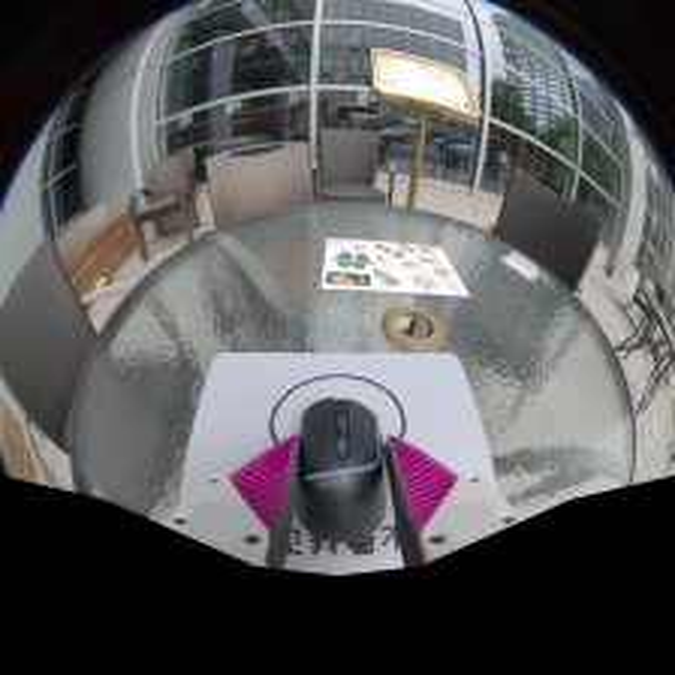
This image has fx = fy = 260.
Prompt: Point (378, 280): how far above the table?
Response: 0.000 metres

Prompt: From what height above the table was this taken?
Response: 0.216 metres

